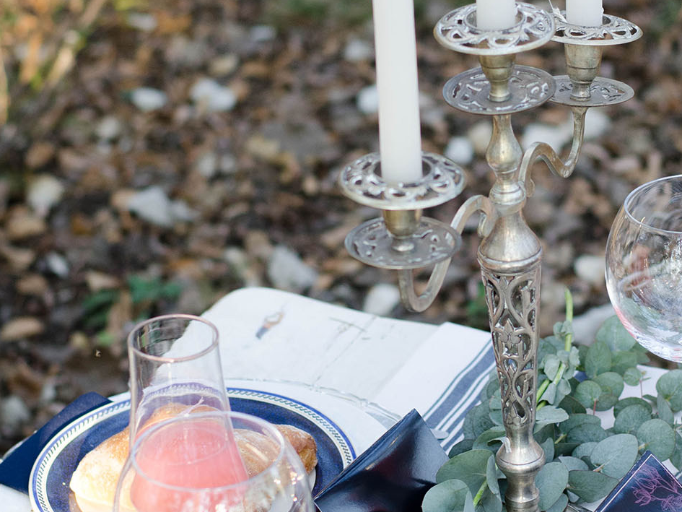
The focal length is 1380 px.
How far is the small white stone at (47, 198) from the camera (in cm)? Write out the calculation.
Opposite edges: (61, 180), (34, 213)
Real size ≈ 9.6 cm
Apparent size = √((61 - 34)² + (213 - 180)²) = 43 px
Depth = focal length · real size / apparent size = 1380 · 9.6 / 43 = 308.1 cm
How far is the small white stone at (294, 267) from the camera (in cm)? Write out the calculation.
Opposite edges: (272, 248), (312, 285)
Real size ≈ 11.5 cm
Apparent size = √((312 - 272)² + (285 - 248)²) = 54 px
Depth = focal length · real size / apparent size = 1380 · 11.5 / 54 = 293.9 cm
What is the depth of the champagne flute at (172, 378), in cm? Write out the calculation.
Opposite edges: (133, 329), (132, 445)
Real size ≈ 9.0 cm
Apparent size = √((133 - 132)² + (445 - 329)²) = 116 px
Depth = focal length · real size / apparent size = 1380 · 9.0 / 116 = 107.1 cm
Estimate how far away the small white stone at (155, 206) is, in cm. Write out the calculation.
Opposite edges: (115, 198), (194, 215)
Real size ≈ 17.9 cm
Apparent size = √((194 - 115)² + (215 - 198)²) = 81 px
Depth = focal length · real size / apparent size = 1380 · 17.9 / 81 = 305.0 cm
